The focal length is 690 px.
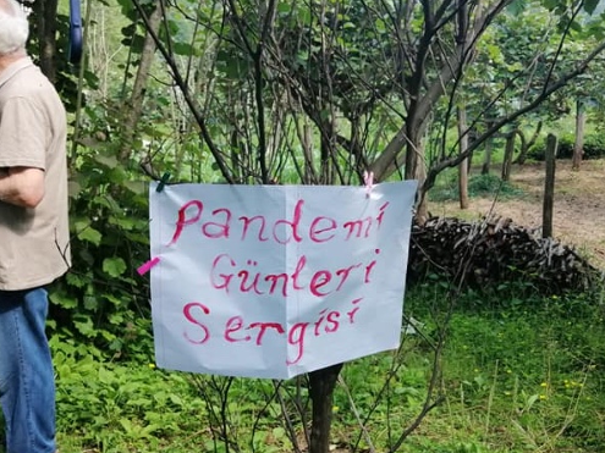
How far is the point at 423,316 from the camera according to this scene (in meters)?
4.33

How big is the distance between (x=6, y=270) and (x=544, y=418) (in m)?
2.33

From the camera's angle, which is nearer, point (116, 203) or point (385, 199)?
point (385, 199)

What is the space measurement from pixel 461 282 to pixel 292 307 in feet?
1.64

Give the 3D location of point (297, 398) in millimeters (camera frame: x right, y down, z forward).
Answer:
(-11, 419, 1662)

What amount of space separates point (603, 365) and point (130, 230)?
8.52ft

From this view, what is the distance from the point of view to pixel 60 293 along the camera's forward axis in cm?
353

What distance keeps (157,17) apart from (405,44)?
106 inches

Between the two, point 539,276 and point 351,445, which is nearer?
point 351,445

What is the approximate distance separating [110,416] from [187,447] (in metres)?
0.41

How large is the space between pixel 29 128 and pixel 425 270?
3339 millimetres

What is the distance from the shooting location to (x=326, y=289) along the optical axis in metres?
1.26

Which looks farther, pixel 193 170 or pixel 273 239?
pixel 193 170

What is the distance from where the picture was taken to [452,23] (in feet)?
7.36

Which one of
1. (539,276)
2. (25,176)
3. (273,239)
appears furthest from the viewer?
(539,276)

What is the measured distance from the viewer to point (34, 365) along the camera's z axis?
2.47 meters

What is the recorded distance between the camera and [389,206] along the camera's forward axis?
4.39 feet

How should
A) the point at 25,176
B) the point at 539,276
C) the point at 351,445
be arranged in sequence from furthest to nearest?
the point at 539,276, the point at 351,445, the point at 25,176

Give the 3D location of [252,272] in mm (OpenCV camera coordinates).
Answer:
(-88, 83, 1225)

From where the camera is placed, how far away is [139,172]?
3.57 meters

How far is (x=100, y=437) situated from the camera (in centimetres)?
285

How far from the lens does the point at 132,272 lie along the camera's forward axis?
12.1 ft

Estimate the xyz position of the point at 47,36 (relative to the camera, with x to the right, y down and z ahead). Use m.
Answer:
(-1.25, -0.93, 3.46)
